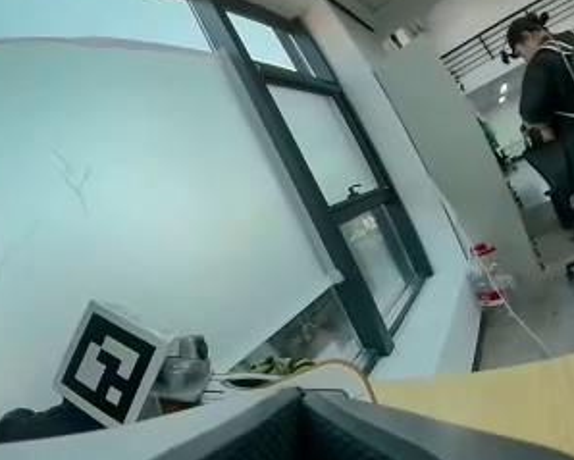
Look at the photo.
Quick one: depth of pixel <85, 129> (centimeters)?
About 75cm.

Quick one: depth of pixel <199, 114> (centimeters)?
About 109cm.

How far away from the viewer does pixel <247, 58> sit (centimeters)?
About 129cm.

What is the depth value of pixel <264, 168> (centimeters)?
About 123cm.

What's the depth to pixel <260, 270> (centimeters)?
About 101cm.

